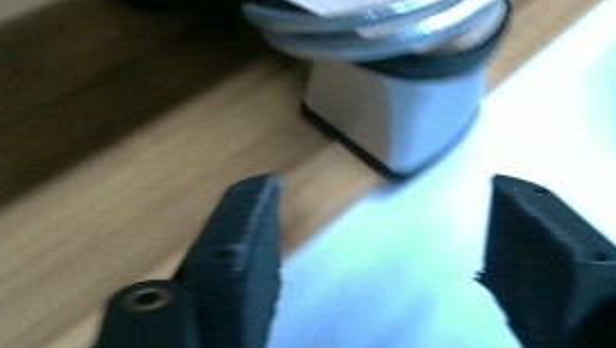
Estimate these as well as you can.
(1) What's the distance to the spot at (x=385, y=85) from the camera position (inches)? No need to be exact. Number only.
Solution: 6
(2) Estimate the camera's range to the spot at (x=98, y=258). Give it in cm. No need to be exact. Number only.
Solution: 16
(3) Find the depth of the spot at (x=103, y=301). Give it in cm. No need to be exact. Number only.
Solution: 15
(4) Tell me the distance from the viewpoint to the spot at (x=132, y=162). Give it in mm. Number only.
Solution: 178
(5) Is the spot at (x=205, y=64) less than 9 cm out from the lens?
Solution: No.
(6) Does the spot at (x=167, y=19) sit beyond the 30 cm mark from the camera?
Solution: No.
